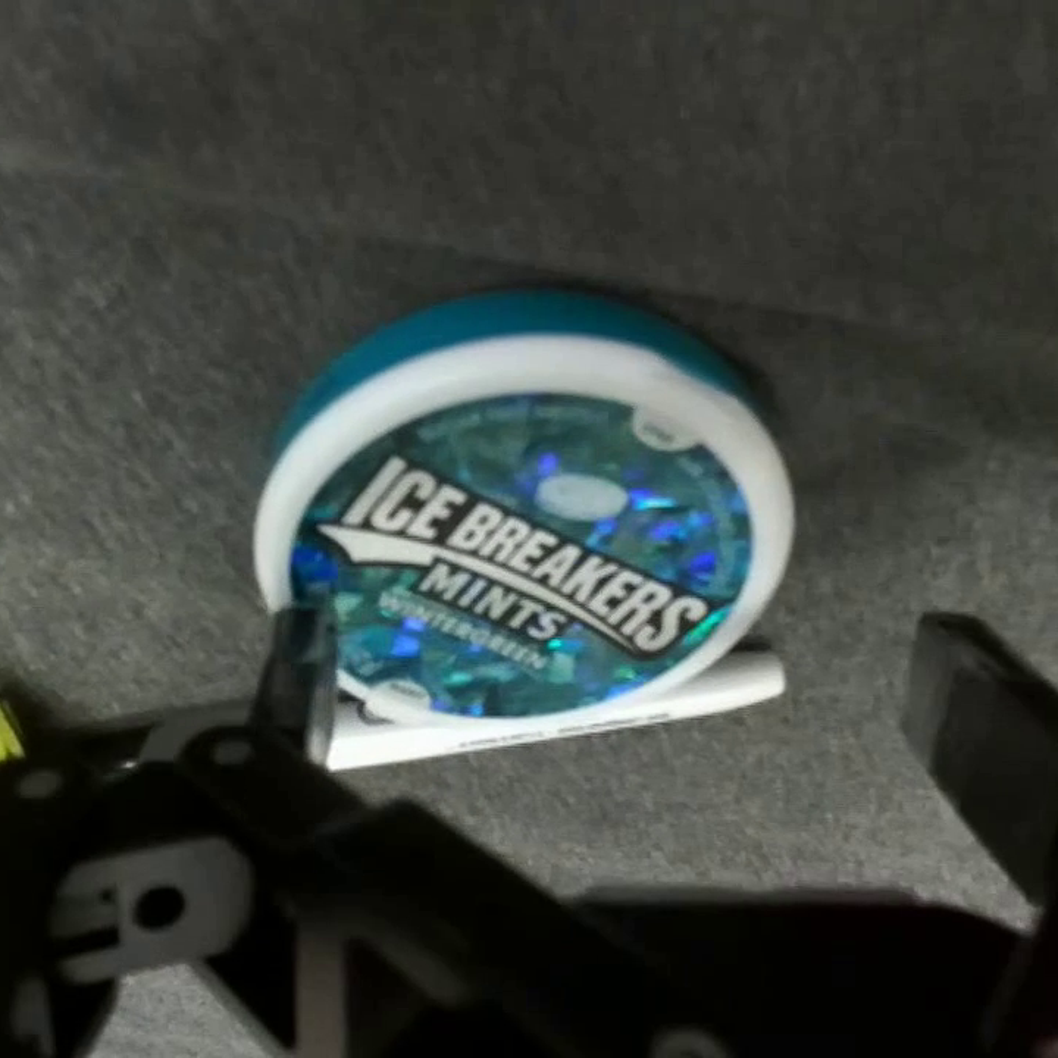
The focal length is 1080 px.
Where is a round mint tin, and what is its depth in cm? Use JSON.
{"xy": [519, 545], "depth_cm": 15.7}
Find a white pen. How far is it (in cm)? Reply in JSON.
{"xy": [548, 725], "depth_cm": 18.8}
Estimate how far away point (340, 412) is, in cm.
14.2
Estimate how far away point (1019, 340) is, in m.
0.154
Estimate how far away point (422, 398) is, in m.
0.139
